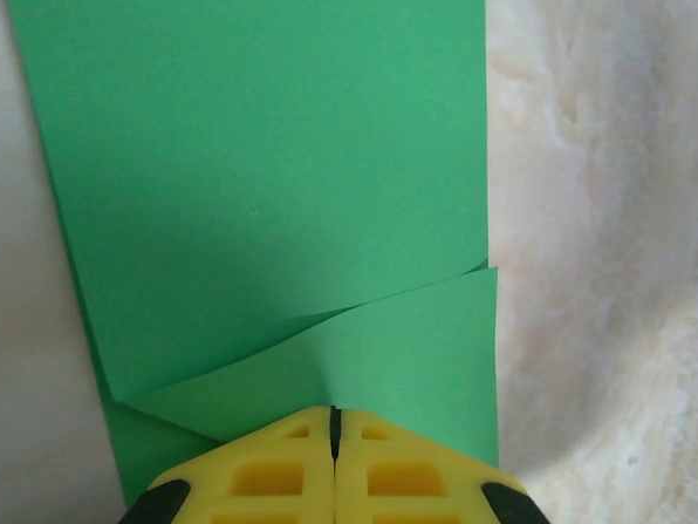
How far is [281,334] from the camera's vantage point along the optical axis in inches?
3.40

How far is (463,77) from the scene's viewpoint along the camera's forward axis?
11.0 centimetres

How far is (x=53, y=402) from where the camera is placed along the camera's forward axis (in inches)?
2.45

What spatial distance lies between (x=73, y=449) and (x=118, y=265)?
0.090 ft

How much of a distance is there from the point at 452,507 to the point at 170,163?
6.2 cm

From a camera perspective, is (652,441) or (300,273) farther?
(652,441)

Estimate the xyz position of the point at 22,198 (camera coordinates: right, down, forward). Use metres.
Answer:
(-0.042, -0.008, 0.057)

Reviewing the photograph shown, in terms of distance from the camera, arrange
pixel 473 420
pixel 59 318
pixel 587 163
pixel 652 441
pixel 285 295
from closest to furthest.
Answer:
pixel 59 318
pixel 285 295
pixel 473 420
pixel 587 163
pixel 652 441

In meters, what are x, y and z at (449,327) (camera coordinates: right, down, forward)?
(0.026, 0.017, 0.119)

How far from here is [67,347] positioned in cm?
6.3

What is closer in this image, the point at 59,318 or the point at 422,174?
the point at 59,318

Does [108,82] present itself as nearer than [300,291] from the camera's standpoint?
Yes

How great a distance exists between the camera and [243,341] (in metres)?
0.081

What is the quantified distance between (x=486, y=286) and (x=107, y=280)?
96mm

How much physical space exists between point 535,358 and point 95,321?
0.133 meters

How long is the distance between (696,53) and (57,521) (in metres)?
0.281

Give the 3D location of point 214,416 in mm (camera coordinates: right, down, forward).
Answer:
(-23, 27, 79)

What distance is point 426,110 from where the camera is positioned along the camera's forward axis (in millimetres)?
103

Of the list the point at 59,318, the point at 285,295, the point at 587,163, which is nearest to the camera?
the point at 59,318

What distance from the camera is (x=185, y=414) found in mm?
75

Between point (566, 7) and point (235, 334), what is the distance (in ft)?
0.435

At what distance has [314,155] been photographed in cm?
8.5

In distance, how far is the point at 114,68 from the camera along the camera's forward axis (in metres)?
0.062
